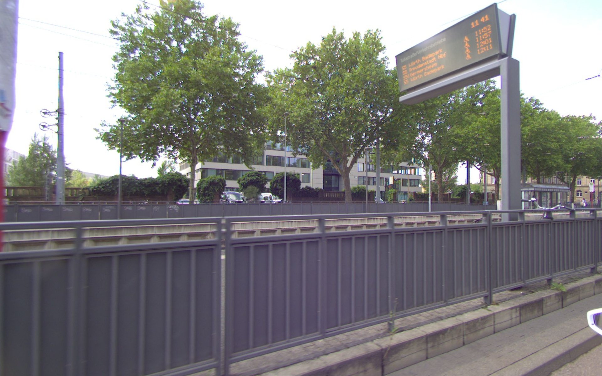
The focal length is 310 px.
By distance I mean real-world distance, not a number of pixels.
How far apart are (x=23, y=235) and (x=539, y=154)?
191ft

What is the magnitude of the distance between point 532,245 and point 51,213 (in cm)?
1656

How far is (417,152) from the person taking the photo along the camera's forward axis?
121ft

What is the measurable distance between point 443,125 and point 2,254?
3879 cm

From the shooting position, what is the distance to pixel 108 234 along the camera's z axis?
1054cm

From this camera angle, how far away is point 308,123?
26.2 meters

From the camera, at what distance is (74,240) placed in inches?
400

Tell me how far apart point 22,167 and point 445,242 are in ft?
151

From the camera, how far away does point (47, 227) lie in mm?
9844

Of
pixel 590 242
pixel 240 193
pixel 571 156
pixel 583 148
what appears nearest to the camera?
pixel 590 242

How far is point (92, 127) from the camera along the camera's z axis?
69.1 ft

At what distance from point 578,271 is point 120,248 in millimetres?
11398

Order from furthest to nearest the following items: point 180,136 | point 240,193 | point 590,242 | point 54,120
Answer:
point 240,193
point 180,136
point 54,120
point 590,242

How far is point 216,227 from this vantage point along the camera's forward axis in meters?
12.5

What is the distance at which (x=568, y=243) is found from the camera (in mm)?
4375

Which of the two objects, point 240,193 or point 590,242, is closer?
point 590,242

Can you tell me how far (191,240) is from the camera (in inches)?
440

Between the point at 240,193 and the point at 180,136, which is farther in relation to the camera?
the point at 240,193

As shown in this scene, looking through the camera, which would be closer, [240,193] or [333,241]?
[333,241]

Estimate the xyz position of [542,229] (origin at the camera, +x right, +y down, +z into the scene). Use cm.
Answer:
(307, 49, 397)

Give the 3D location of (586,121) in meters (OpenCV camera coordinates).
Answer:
(50.82, -11.90, 55.45)

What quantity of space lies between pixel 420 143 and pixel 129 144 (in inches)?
1242

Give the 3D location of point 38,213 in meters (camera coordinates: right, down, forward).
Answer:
(-11.16, 0.94, 12.99)
